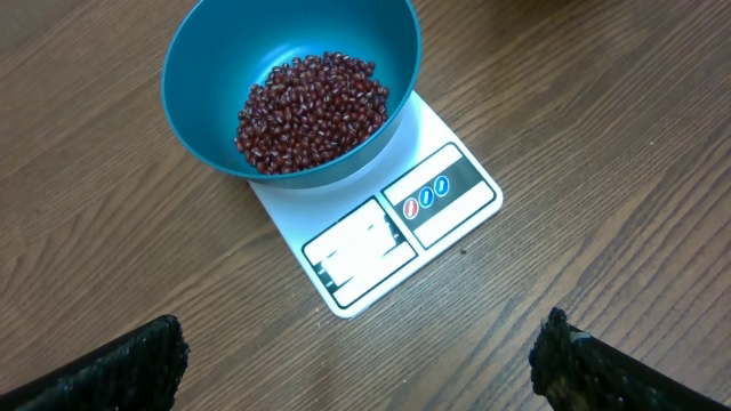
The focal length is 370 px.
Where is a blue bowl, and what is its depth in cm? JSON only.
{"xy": [240, 35], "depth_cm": 28.1}
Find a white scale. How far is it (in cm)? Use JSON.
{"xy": [367, 226], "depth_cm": 27.5}
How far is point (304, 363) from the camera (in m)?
0.267
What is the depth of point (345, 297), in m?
0.262
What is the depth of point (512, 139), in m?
0.299
